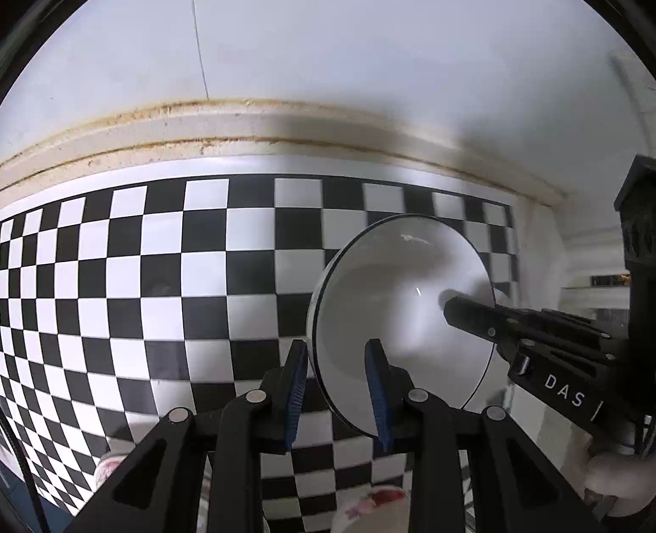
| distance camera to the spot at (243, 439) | 0.054 m |
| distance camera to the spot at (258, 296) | 0.210 m |
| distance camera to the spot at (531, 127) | 0.194 m |
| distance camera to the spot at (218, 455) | 0.048 m |
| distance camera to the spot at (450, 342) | 0.147 m |
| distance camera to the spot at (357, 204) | 0.238 m |
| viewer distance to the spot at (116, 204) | 0.182 m |
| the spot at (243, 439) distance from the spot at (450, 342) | 0.137 m |
